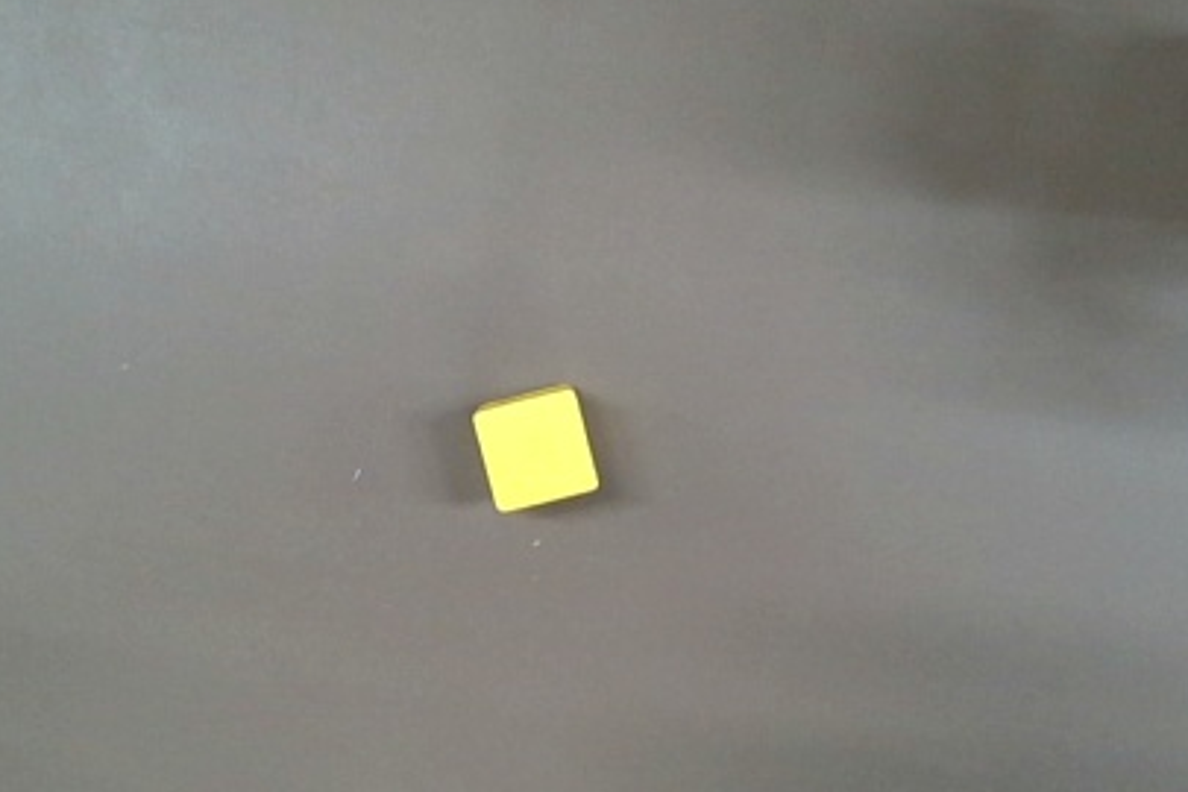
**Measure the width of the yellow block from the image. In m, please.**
It measures about 0.052 meters.

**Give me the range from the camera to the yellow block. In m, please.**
The camera is 0.535 meters from the yellow block.

